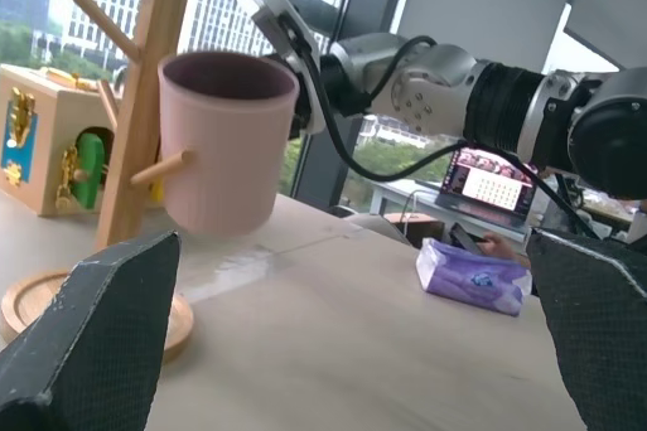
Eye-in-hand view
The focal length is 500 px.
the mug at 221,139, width 0.071 metres
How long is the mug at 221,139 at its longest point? 0.111 metres
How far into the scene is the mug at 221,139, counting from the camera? 0.265 metres
